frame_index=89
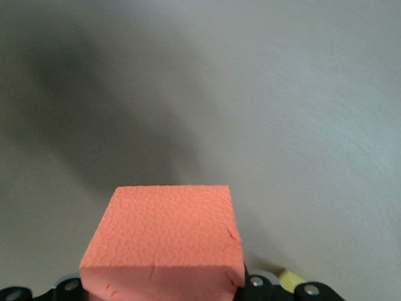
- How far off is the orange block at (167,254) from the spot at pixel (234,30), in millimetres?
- 164 millimetres
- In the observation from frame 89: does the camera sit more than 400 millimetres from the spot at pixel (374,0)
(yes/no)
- No
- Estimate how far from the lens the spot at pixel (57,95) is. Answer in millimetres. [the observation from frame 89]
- 232 millimetres
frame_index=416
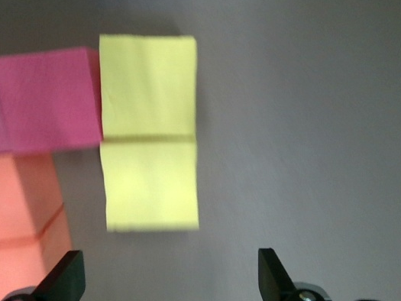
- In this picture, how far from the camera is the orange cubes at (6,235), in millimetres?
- 197 millimetres
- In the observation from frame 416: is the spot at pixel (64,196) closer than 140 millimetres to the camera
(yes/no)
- No
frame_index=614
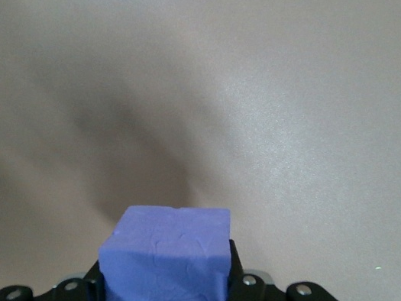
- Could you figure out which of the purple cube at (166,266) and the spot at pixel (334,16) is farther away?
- The spot at pixel (334,16)
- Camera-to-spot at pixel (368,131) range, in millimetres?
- 229 millimetres
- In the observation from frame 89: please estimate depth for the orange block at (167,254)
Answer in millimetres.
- 105 millimetres
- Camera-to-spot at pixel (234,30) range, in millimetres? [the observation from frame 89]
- 209 millimetres
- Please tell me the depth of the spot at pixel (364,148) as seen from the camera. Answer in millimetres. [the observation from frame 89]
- 221 millimetres
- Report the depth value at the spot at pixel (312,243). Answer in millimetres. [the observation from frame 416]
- 281 millimetres
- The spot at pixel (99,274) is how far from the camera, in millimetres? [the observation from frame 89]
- 101 millimetres
